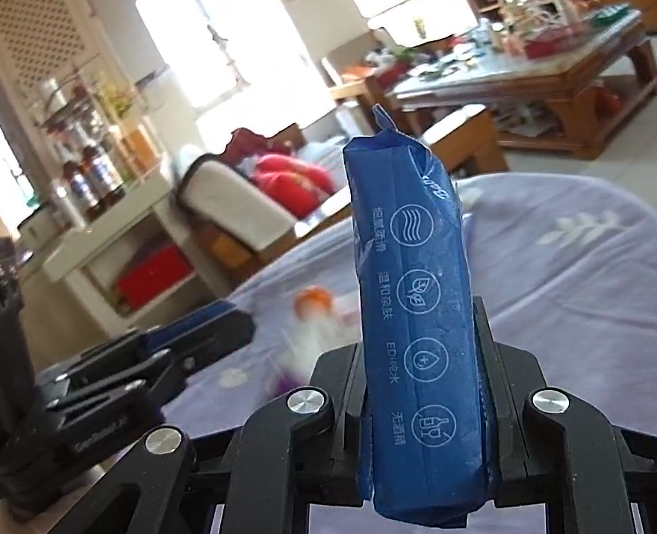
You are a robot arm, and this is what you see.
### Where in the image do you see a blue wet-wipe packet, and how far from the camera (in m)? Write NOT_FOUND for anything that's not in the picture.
(422,340), 0.09 m

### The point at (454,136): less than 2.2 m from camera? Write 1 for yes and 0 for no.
1

